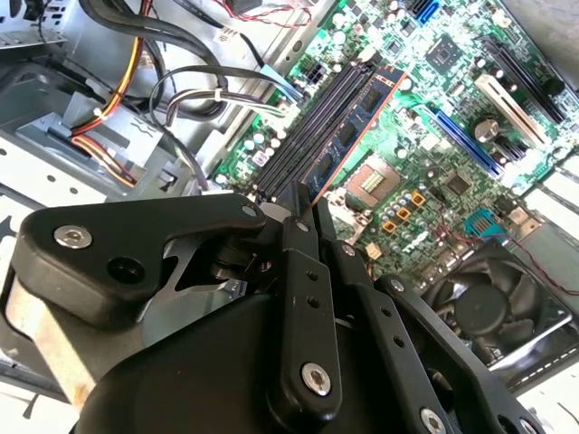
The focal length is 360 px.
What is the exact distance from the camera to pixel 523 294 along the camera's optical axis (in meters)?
0.258

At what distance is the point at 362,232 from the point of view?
353mm

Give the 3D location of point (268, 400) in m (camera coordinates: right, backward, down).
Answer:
(-0.004, -0.063, 0.033)

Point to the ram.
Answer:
(355, 127)

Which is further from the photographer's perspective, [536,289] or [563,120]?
[563,120]

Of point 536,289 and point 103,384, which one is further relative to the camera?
point 536,289

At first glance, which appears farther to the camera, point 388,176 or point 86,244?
point 388,176

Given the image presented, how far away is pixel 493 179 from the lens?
331 millimetres

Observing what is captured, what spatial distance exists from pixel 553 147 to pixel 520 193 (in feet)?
0.158

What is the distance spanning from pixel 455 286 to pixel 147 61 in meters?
0.310

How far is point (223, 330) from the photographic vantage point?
73 mm

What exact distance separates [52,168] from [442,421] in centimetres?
17.1

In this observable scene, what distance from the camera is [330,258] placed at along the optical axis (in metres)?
0.121

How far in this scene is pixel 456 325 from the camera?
0.949ft

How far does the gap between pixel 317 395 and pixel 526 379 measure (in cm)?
25.6

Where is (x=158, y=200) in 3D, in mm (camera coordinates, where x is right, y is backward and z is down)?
(-34, -92, -4)

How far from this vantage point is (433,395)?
71 mm

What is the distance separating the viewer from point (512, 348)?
24.5 cm
